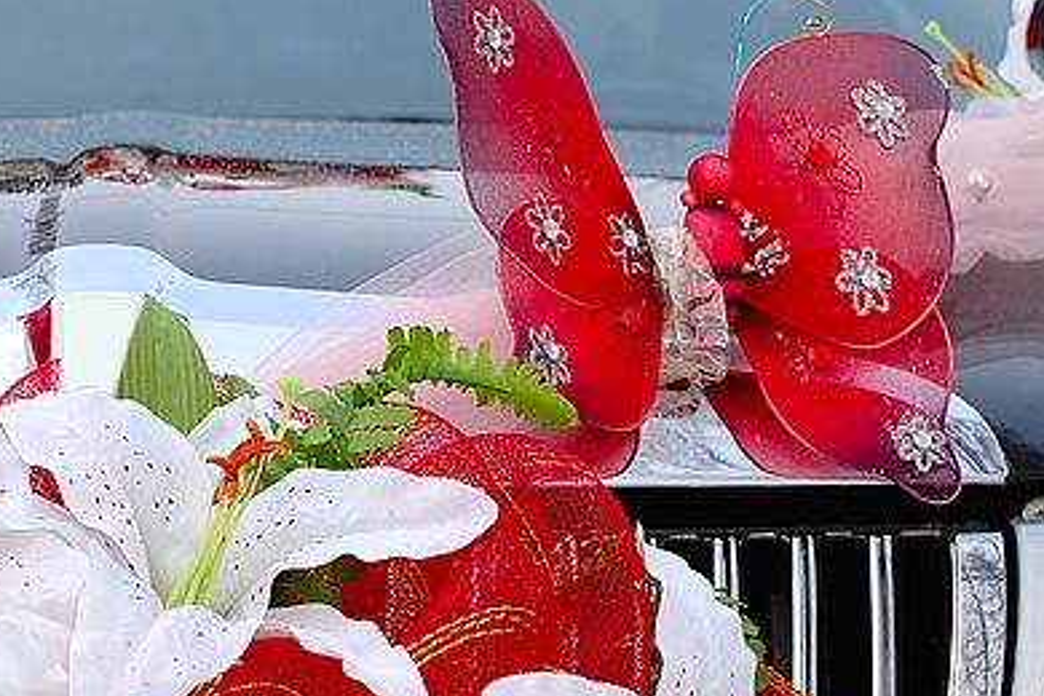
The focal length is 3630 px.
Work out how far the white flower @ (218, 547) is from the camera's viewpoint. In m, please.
1.46 m
